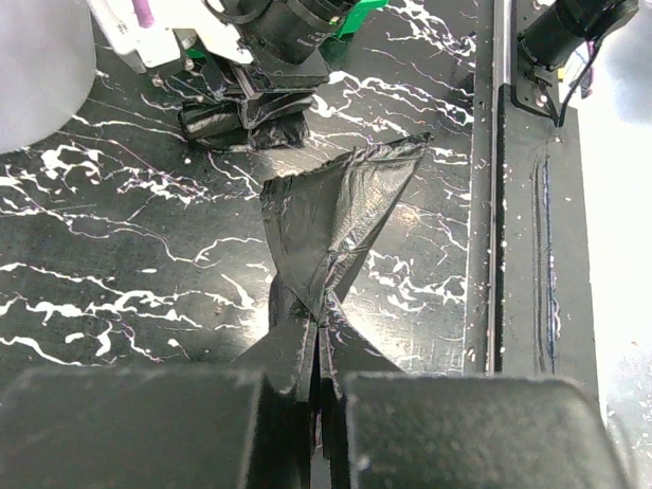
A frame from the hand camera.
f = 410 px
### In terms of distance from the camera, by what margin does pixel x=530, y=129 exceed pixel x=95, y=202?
approx. 18.9 centimetres

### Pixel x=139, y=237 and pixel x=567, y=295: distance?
approx. 43.6 centimetres

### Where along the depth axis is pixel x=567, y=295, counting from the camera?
approx. 44.9 centimetres

